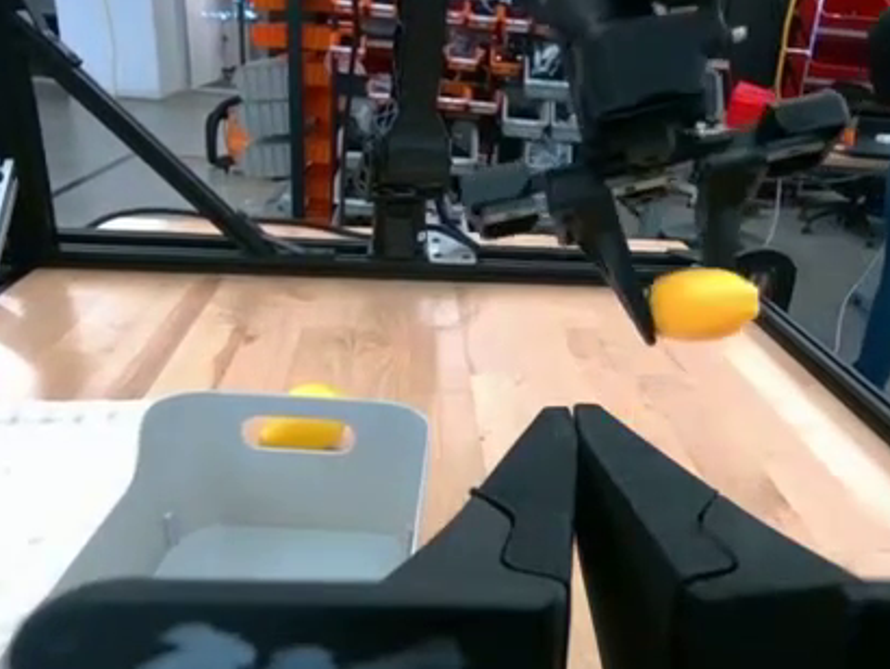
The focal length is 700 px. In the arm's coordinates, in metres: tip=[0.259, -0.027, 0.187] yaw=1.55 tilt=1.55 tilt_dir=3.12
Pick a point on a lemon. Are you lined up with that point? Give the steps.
Lemon: pixel (704, 305)
Where the gripper would land if it went straight down: below the picture
Error right in the picture ~ 0.084 m
Error up in the picture ~ 0.193 m
Picture right, in the arm's axes = (cos(yaw), sin(yaw)) = (cos(1.55), sin(1.55)) = (0.021, 1.000)
Picture up, in the arm's axes = (-sin(yaw), cos(yaw)) = (-1.000, 0.021)
Move = error right * picture right + error up * picture up = 0.084 * (0.021, 1.000) + 0.193 * (-1.000, 0.021) = (-0.191, 0.088) m
New position = tip + move = (0.259, -0.027) + (-0.191, 0.088) = (0.068, 0.061) m
Distance to move = sqrt((-0.191)**2 + 0.088**2) = 0.210 m
Lined up (within 0.02 m)? 0.210 >= 0.02, so no
